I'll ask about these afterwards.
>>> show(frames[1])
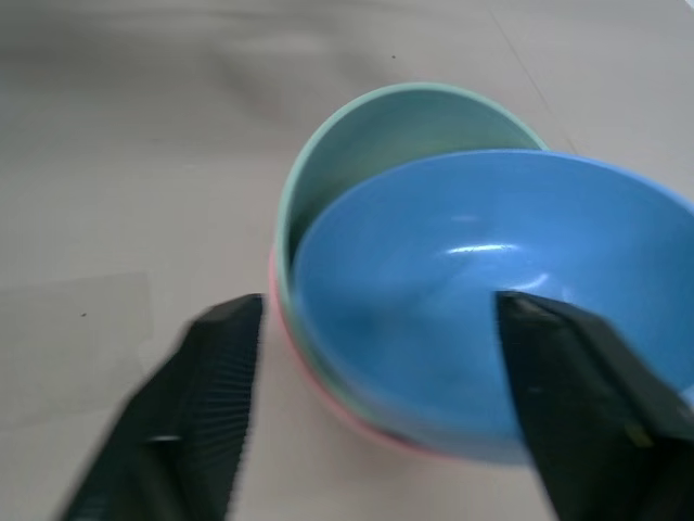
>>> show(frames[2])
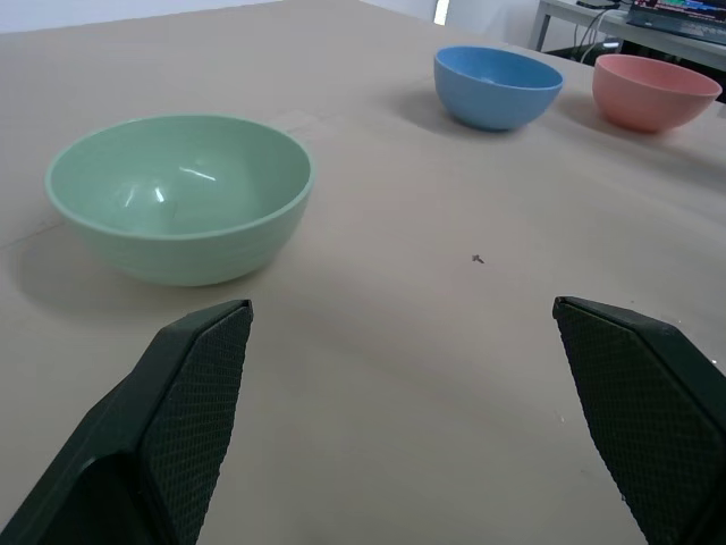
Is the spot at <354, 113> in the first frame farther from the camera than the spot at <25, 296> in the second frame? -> No.
